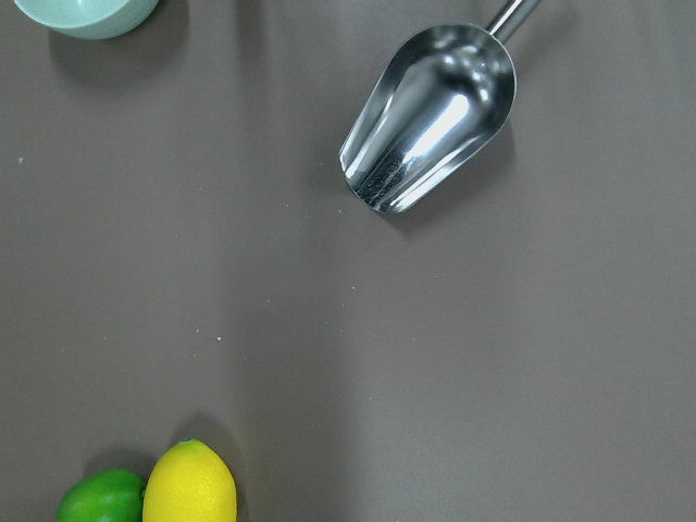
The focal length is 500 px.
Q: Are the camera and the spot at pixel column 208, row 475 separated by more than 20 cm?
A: Yes.
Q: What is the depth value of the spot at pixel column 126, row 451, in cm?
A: ~41.8 cm.
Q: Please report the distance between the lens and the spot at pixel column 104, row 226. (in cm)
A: ~43.8 cm.
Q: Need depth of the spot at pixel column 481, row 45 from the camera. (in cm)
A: ~36.9 cm.
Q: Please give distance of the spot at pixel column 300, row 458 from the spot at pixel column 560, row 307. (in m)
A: ~0.235 m.
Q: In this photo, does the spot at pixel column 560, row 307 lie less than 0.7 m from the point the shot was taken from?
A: Yes.
